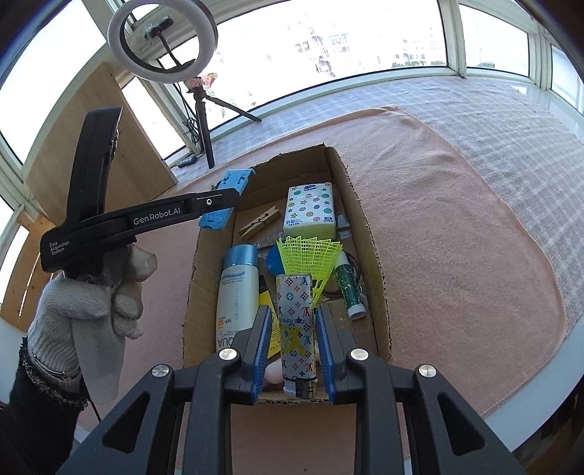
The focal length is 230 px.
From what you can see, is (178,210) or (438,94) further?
(438,94)

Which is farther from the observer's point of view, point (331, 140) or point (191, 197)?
point (331, 140)

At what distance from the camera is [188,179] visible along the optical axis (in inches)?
18.95

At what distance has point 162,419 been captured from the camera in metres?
0.04

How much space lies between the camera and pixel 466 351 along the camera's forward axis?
0.476 ft

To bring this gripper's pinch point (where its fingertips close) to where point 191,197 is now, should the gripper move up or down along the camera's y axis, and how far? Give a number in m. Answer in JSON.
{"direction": "up", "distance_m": 0.076}

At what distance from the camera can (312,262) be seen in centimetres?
19.9

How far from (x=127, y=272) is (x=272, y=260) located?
0.15m

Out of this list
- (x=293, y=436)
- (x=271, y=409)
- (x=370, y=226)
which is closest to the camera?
(x=293, y=436)

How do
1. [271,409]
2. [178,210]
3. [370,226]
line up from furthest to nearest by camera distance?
1. [370,226]
2. [271,409]
3. [178,210]

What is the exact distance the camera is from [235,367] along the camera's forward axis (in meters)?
0.07

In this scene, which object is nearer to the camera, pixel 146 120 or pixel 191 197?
pixel 191 197

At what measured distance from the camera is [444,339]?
0.16m

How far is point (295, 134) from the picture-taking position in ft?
1.33

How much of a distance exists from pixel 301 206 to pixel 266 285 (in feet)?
0.31

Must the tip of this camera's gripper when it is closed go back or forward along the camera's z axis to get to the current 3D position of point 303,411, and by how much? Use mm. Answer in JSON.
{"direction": "forward", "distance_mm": 41}

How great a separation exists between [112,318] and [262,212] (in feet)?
0.77

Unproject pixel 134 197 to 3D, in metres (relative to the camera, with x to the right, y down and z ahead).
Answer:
(-0.431, -0.153, 0.492)

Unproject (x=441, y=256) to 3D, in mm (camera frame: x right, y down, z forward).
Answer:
(155, 3, 199)

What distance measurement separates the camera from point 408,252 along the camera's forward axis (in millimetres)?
215

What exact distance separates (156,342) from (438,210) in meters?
0.41

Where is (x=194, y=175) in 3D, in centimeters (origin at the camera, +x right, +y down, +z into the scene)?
(-23.3, -18.5, 47.7)

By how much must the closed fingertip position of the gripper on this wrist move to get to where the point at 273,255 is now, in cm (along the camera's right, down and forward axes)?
(-2.2, -3.4, 12.0)

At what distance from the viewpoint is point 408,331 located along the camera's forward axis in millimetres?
177

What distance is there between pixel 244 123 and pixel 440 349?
633 millimetres

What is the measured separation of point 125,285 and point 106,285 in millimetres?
17

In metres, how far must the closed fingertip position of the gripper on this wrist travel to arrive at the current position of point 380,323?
0.07
